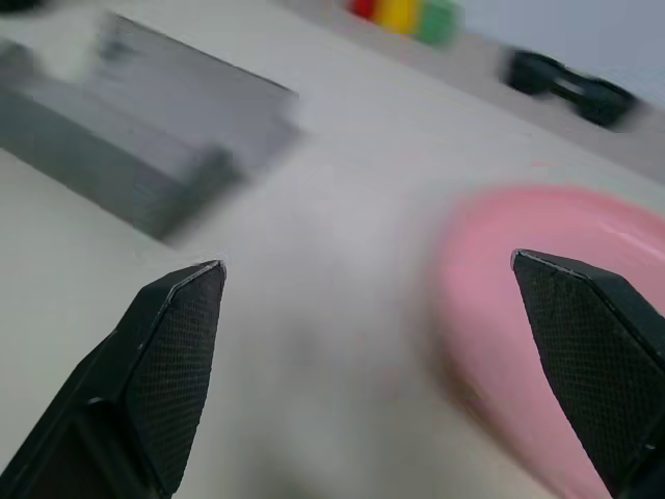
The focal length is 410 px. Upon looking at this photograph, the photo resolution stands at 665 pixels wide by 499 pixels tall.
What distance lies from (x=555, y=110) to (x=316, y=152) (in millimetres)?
296

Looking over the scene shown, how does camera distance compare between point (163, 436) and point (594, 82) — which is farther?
point (594, 82)

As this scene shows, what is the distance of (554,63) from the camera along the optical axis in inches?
16.16

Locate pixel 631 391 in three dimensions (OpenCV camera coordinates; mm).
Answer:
(47, 22, 62)

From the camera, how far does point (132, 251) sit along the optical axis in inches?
7.20

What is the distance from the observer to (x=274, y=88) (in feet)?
1.005

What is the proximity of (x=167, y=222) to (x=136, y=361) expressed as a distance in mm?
150

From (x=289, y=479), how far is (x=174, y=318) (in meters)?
0.081

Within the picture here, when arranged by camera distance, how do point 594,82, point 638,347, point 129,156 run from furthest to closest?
point 594,82 → point 129,156 → point 638,347

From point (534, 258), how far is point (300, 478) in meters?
0.095

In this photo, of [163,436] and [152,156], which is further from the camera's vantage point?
[152,156]

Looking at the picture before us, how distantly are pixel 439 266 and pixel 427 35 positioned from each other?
367 millimetres

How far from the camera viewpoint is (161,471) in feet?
0.212

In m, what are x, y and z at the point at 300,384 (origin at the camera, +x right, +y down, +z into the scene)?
(-0.010, 0.049, 0.150)

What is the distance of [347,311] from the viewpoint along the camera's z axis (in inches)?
7.13

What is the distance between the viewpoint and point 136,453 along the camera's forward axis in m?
0.061

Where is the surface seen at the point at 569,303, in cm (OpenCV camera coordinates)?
(4.7, 1.0, 7.9)

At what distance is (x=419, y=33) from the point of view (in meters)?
0.464

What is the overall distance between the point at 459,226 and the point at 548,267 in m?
0.136

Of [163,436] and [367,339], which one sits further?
[367,339]

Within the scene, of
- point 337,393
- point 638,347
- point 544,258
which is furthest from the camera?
point 337,393

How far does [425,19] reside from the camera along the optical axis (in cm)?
45.0

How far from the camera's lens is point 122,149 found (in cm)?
20.6
